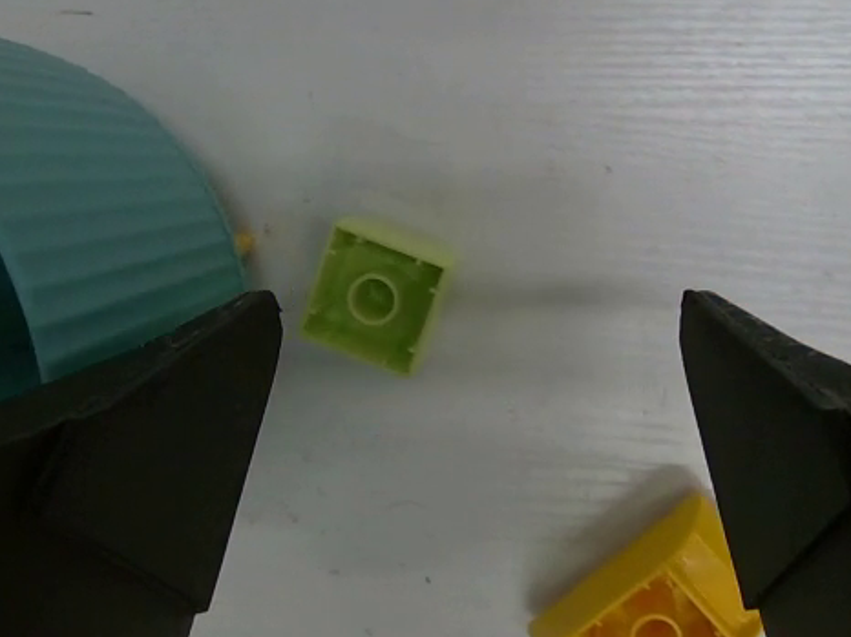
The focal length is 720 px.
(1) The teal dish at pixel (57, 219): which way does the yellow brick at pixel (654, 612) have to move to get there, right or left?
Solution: left
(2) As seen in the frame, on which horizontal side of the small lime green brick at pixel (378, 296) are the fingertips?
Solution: right
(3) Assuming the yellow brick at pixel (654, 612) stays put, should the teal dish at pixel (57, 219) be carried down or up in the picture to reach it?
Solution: down
